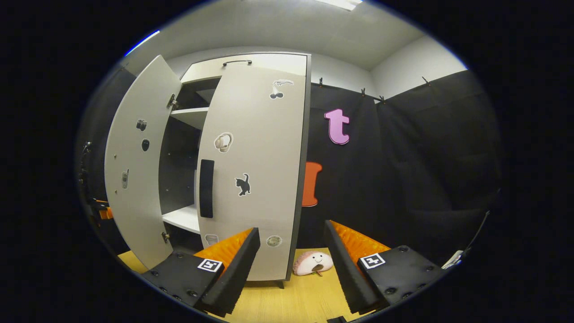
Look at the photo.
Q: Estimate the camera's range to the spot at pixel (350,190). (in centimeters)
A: 85.9 cm
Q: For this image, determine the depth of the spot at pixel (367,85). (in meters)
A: 1.361 m
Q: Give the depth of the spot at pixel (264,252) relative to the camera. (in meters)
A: 0.344 m
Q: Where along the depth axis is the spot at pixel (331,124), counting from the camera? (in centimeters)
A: 88.9 cm
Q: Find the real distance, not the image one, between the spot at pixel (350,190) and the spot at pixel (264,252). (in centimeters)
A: 71.5 cm
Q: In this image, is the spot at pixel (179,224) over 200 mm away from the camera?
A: yes
